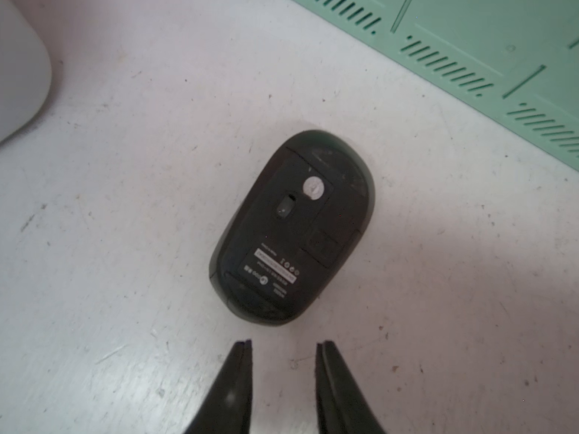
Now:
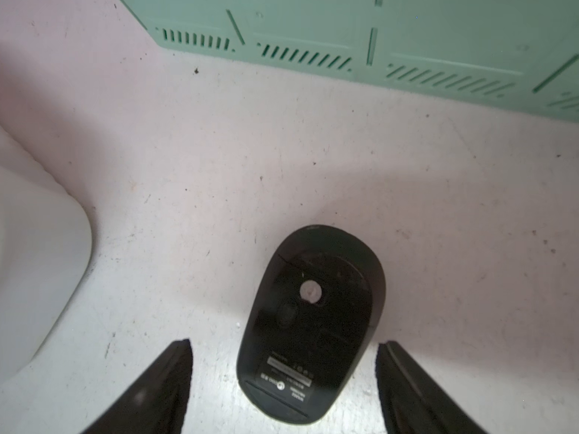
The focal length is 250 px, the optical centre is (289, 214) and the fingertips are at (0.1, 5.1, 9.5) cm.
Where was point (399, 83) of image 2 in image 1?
[409, 60]
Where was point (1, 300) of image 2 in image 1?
out of view
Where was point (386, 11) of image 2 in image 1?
out of view
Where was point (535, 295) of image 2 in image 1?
[476, 254]
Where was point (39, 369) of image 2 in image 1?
out of view
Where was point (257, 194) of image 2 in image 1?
[263, 108]
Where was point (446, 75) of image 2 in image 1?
[448, 61]
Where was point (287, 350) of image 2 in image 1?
[277, 244]
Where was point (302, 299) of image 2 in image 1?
[304, 194]
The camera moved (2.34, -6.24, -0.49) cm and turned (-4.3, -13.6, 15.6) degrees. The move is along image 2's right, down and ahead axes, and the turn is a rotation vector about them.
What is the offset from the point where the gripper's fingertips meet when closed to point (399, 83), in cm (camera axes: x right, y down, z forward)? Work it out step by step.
In image 1: (409, 60)
Lens distortion: small
With the camera's turn undone = (409, 60) rotated by (4.3, 13.6, -15.6) degrees = (441, -34)
Disparity in y = -34 − 83 = -117 px
Pixels from centre = -34 − 214 = -248 px
Depth = (focal length × move down − pixels from centre × move ahead) ÷ disparity = (250 × (-6.24) − (-248) × (-0.49)) ÷ (-117) = (-1560 − 121.52) ÷ (-117) = -1681.52 ÷ (-117) = 14.4 cm
Right of the camera ≈ 6.4 cm
Down from the camera ≈ -7.1 cm
From the fingertips = (right, down, depth) − fingertips = (6.4, -7.1, 14.4) − (0.1, 5.1, 9.5) = (6.3, -12.2, 4.9) cm
Would the fingertips close on that exact spot? no
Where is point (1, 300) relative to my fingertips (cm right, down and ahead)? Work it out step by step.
In image 1: out of view, so can't triangulate
Depth by eye ≈ 13.1 cm
Right of the camera ≈ -15.1 cm
Down from the camera ≈ 4.2 cm
From the fingertips = (right, down, depth) − fingertips = (-15.1, 4.2, 13.1) − (0.1, 5.1, 9.5) = (-15.2, -0.9, 3.6) cm
Would the fingertips close on that exact spot? no
